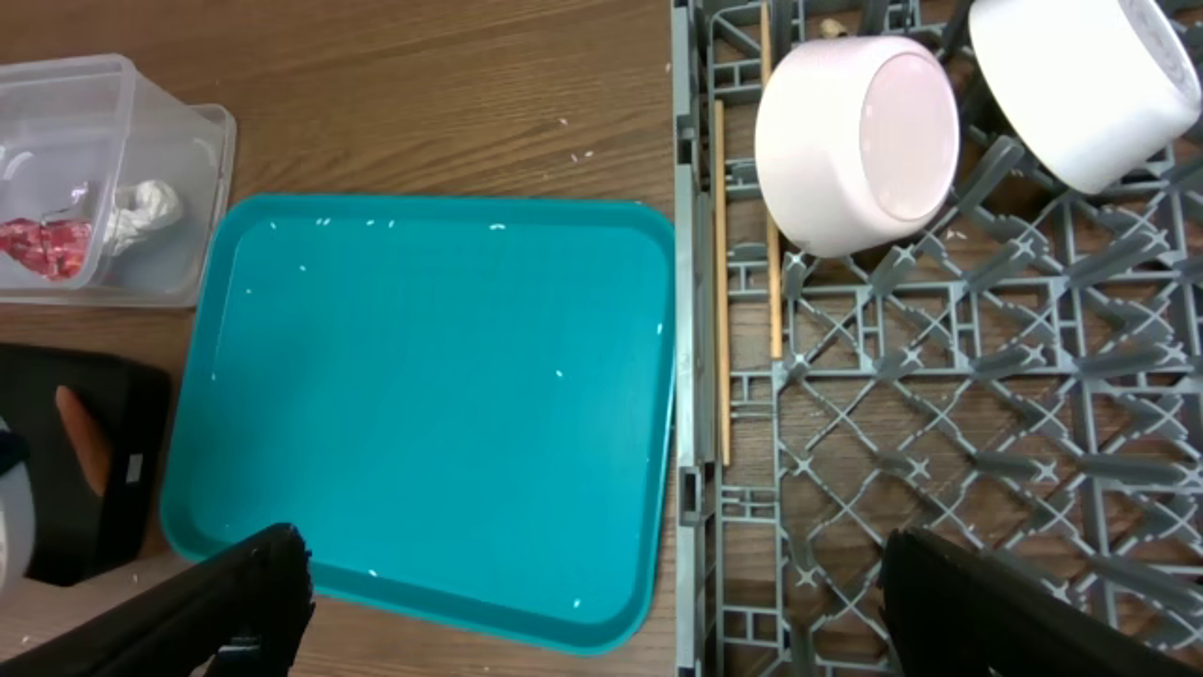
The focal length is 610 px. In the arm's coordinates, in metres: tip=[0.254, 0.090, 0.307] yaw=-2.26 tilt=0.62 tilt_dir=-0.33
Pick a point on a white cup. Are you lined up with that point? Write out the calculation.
White cup: at (858, 128)
Going straight down, the gripper lands at: (711, 464)
Gap right in the picture ≈ 0.076 m
Gap up in the picture ≈ 0.157 m
Picture right, in the arm's axes = (cos(yaw), sin(yaw)) = (cos(-2.26), sin(-2.26)) = (-0.636, -0.772)
Picture up, in the arm's axes = (-sin(yaw), cos(yaw)) = (0.772, -0.636)
Move = gap right × picture right + gap up × picture up = 0.076 × (-0.636, -0.772) + 0.157 × (0.772, -0.636) = (0.073, -0.159) m
Target = tip + move = (0.254, 0.090) + (0.073, -0.159) = (0.327, -0.069) m
Distance to move = √(0.073² + (-0.159)²) = 0.175 m
Lined up (within 0.02 m)? 0.175 ≥ 0.02, so no
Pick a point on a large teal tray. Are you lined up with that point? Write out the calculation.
Large teal tray: at (427, 393)
Going straight down, the gripper lands at: (711, 464)
Gap right in the picture ≈ -0.214 m
Gap up in the picture ≈ 0.045 m
Picture right, in the arm's axes = (cos(yaw), sin(yaw)) = (cos(-2.26), sin(-2.26)) = (-0.636, -0.772)
Picture up, in the arm's axes = (-sin(yaw), cos(yaw)) = (0.772, -0.636)
Move = gap right × picture right + gap up × picture up = -0.214 × (-0.636, -0.772) + 0.045 × (0.772, -0.636) = (0.171, 0.137) m
Target = tip + move = (0.254, 0.090) + (0.171, 0.137) = (0.425, 0.227) m
Distance to move = √(0.171² + 0.137²) = 0.219 m
Lined up (within 0.02 m)? 0.219 ≥ 0.02, so no
